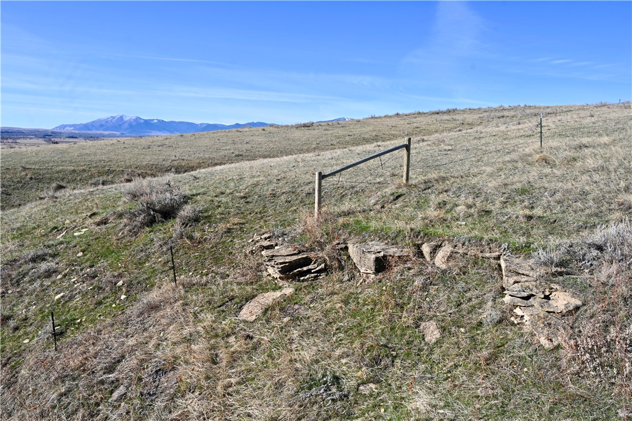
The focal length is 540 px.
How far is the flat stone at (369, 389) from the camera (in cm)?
860.4
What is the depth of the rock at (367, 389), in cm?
860.4
